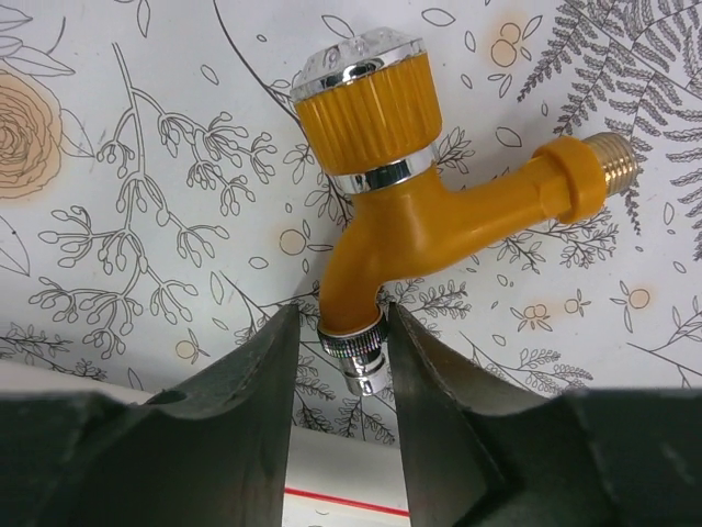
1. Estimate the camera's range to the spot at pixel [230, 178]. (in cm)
~14.1 cm
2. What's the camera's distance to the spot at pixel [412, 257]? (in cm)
~12.4 cm
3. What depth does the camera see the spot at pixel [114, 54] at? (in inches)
~5.1 in
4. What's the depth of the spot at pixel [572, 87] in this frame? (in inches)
~5.7 in
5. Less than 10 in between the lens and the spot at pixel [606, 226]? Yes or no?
Yes
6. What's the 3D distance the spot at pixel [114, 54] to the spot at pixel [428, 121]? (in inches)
~3.8 in
